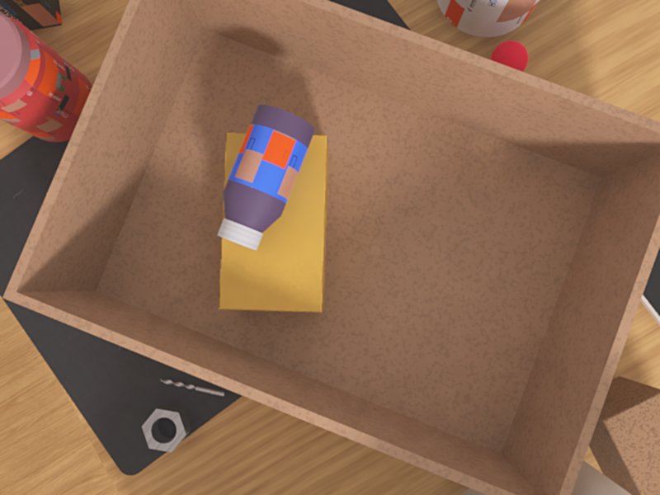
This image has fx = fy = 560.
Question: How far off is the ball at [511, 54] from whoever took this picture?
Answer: Approximately 459 millimeters.

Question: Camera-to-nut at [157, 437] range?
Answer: Close to 464 millimeters.

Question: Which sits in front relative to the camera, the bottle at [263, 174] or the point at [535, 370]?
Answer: It looks like the bottle at [263, 174] is nearer.

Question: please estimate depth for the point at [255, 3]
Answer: 404 millimeters.

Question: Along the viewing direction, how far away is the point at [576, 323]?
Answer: The camera is 416 millimeters from the point at [576, 323].

